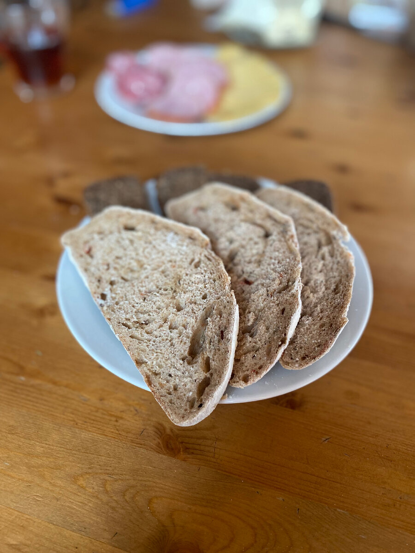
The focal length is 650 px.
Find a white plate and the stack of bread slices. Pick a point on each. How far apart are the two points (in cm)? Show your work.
White plate: at (262, 389), depth: about 37.7 cm
Stack of bread slices: at (215, 284), depth: about 41.2 cm
Difference in the image plane: about 6.7 cm
Depth difference = 41.2 - 37.7 = 3.5 cm
Straight-line distance = sqrt(difference in the image plane^2 + depth difference^2) = sqrt(6.7^2 + 3.5^2) = 7.6 cm
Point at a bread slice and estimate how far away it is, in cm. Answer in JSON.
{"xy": [163, 304], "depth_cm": 41.2}
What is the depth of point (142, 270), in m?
0.435
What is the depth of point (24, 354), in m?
0.434
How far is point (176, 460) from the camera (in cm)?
38.4
